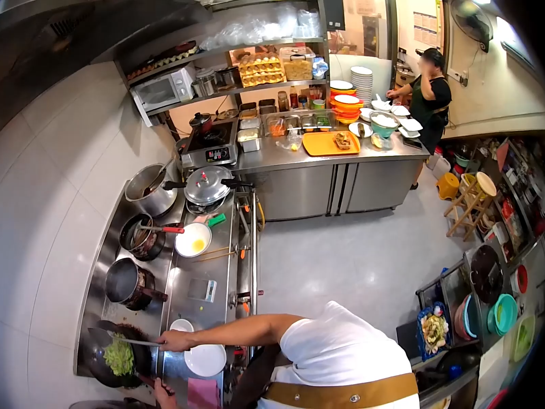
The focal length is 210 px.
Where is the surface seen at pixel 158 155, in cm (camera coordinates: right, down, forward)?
(-98.5, -43.8, 159.2)

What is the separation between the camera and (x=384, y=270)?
1548 millimetres

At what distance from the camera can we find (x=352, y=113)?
1.435 metres

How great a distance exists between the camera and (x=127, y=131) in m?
1.168

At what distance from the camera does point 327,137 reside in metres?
1.354

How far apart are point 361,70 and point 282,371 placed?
1.882 metres

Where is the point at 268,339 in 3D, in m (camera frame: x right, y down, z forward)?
(-0.001, 0.304, 0.405)

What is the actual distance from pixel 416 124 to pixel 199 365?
2046 mm

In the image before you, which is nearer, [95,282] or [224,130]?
[95,282]

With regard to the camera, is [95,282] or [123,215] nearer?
[95,282]

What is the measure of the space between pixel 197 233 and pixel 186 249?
0.317 feet

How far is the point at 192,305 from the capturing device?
32.83 inches

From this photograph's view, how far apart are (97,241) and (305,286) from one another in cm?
154.6

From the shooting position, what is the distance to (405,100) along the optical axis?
2.499 m

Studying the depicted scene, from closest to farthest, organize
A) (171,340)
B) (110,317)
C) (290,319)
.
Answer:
(290,319), (171,340), (110,317)

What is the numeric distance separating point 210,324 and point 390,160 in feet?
5.072

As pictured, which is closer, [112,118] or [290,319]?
[290,319]

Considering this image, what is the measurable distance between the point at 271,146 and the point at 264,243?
0.890 m

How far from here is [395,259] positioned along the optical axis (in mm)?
1570

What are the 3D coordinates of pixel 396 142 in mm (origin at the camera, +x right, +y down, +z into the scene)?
(946, -458, 1332)

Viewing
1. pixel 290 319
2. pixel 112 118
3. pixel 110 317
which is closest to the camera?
pixel 290 319

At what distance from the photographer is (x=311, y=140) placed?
1.356 m

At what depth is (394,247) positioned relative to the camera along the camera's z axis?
1665 millimetres
